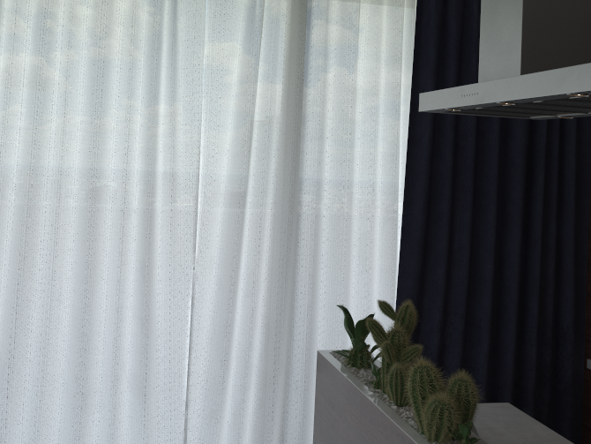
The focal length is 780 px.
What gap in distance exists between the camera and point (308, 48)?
11.3ft

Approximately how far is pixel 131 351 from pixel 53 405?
374mm

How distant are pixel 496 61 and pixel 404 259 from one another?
59.0 inches

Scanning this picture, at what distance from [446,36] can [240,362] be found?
174 cm

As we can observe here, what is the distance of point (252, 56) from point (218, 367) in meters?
1.34

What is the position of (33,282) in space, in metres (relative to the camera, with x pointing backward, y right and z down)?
(-3.28, -1.08, 0.24)

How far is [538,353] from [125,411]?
1.91 meters

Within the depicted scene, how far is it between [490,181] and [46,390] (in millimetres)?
2134

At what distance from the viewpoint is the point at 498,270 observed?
3750 millimetres

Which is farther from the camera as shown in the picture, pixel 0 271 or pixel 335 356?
pixel 0 271

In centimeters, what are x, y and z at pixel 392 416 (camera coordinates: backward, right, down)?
(-214, 26, 50)

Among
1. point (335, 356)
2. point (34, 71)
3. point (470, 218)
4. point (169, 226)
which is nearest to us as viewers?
point (335, 356)

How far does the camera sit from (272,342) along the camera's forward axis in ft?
11.5

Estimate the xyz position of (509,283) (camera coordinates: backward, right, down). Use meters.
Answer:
(-3.70, 0.99, 0.28)

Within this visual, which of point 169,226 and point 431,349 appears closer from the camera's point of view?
point 169,226

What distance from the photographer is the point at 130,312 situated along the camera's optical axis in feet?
11.1

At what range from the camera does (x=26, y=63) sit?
3.21 m

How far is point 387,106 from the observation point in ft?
11.7

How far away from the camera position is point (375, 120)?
353cm

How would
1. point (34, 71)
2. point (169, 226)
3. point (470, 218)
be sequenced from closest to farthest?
point (34, 71) → point (169, 226) → point (470, 218)

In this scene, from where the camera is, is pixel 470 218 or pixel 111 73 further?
pixel 470 218

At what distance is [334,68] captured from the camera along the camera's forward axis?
3.53 meters

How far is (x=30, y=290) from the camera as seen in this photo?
3.27m
